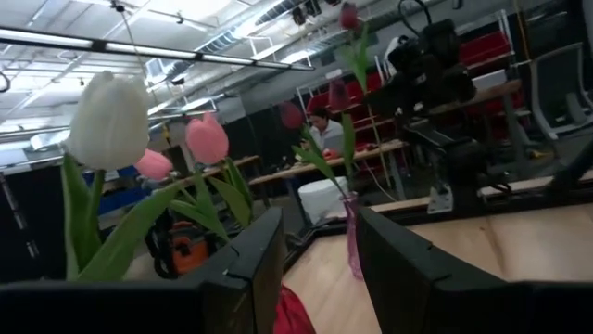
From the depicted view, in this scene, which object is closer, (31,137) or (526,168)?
(526,168)

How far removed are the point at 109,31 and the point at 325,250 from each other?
4047 mm

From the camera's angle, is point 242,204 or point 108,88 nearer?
point 108,88

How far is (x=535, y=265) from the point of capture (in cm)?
41.3

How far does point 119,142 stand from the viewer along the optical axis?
13.9cm

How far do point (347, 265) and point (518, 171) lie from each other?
274.5cm

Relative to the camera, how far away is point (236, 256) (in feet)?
0.22

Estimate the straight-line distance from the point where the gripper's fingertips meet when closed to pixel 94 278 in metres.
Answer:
0.11

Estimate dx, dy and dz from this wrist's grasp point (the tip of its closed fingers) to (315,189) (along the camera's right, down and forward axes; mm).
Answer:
(139, 155, 2518)

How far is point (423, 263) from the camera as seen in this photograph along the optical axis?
0.07m

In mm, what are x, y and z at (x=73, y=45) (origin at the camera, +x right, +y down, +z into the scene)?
(-1974, -1086, 2606)

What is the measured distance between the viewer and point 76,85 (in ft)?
13.96

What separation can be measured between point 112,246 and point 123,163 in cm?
4.0

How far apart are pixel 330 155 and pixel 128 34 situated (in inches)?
113.27

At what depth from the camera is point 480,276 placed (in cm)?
6.1

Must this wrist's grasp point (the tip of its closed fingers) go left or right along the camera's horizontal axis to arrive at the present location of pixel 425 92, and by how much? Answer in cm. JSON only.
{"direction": "right", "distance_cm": 19.3}

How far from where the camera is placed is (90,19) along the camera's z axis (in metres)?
3.25

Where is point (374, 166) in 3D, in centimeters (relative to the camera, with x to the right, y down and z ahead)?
(83.4, -3.5, 328.3)

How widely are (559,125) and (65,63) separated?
213.84 inches

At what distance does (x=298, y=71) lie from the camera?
4.89 m

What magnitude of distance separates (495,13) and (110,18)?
4645 millimetres

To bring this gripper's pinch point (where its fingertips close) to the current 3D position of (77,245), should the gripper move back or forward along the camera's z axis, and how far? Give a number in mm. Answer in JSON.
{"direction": "forward", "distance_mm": 32}

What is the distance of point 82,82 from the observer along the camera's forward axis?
13.853 ft

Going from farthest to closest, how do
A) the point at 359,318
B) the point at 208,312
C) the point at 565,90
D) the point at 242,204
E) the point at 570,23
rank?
the point at 570,23 → the point at 565,90 → the point at 359,318 → the point at 242,204 → the point at 208,312

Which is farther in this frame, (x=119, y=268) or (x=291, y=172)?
(x=291, y=172)

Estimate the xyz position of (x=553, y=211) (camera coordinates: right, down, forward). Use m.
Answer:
(0.466, 0.075, 0.542)

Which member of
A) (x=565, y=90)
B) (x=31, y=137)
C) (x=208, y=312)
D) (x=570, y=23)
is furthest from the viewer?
(x=31, y=137)
